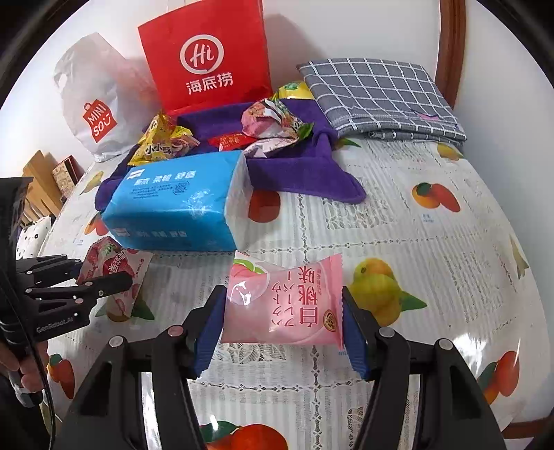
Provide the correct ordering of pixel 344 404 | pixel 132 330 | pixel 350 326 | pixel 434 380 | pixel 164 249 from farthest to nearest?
pixel 164 249, pixel 132 330, pixel 344 404, pixel 350 326, pixel 434 380

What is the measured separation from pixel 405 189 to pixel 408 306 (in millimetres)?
151

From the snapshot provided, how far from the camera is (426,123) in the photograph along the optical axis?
28.6 centimetres

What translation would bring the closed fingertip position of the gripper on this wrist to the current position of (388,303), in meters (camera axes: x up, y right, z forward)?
(-0.021, 0.089, 0.027)

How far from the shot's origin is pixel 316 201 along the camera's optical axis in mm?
228

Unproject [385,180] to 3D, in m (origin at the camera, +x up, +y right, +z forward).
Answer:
(0.070, 0.134, 0.243)

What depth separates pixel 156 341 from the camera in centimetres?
6.4

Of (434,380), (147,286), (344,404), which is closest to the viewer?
(434,380)

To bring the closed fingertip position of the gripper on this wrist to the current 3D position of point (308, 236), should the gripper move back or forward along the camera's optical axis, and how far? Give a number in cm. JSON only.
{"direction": "forward", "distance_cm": 7.4}

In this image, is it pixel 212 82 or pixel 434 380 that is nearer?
pixel 434 380

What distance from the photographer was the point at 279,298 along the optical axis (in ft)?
0.34

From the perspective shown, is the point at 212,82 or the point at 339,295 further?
the point at 212,82

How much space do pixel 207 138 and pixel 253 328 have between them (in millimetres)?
342

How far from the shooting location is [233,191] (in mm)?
178

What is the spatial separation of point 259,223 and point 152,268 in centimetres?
12.5

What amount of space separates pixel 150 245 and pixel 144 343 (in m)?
0.16

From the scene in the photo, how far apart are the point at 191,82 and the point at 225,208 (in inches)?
13.14

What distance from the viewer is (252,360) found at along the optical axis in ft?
0.46

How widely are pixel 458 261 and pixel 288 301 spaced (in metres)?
0.20

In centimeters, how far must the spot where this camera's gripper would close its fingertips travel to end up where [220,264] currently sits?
8.6

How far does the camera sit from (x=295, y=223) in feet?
0.70

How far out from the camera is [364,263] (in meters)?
0.18

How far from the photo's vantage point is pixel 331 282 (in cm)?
10.8

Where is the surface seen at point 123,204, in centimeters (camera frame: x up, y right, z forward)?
(3.2, -16.1, 17.1)

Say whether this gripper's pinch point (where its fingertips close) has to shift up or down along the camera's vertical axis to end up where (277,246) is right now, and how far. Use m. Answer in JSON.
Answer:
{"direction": "up", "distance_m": 0.026}

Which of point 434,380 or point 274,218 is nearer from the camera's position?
point 434,380

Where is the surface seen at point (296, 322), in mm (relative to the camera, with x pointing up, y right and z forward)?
(-42, 8, 97)
